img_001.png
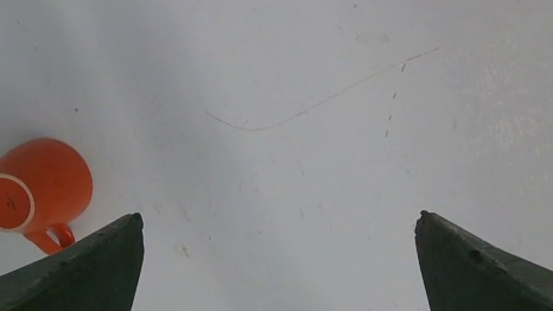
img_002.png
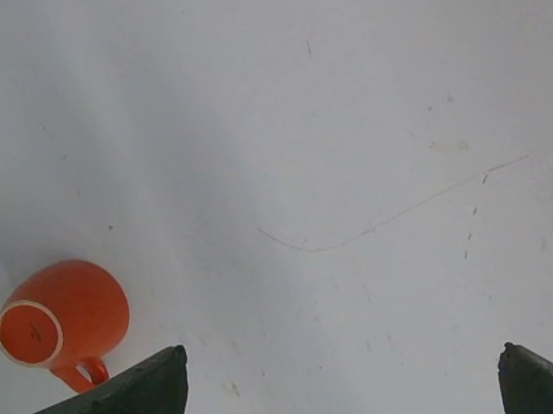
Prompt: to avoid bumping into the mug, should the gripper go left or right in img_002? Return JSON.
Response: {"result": "right"}

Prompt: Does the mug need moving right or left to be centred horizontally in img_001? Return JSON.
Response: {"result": "right"}

